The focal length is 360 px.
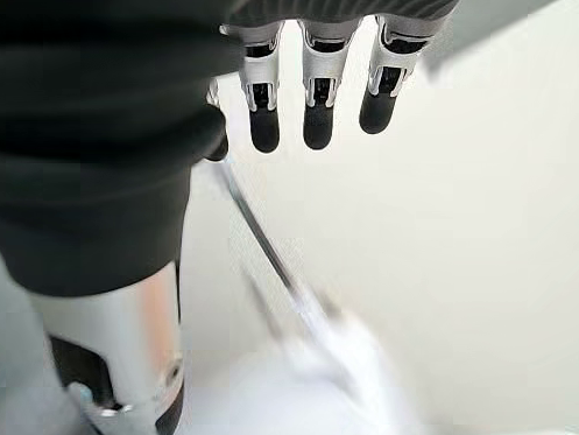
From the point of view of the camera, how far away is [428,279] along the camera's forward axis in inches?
19.49

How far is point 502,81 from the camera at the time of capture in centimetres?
47.6

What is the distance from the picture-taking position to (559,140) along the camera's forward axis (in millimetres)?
486

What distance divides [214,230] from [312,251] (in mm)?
133

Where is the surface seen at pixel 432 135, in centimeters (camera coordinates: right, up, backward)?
(19.5, 11.0, -48.3)

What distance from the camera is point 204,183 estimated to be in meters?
0.456

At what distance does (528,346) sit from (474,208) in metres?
0.210

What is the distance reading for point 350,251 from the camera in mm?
491

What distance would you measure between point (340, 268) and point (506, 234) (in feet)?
0.774

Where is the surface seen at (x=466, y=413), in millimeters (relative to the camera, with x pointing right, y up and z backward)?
(249, -276, -495)

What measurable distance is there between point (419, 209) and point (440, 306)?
139 millimetres

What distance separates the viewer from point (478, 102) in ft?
1.572

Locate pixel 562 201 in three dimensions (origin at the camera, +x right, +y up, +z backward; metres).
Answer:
(0.380, 0.022, -0.490)

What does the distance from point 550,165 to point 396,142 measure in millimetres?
218

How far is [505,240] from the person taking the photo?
0.492 metres

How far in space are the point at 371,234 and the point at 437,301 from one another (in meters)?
0.133

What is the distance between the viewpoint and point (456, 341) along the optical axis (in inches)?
19.55

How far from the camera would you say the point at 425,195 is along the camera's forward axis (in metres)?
0.490
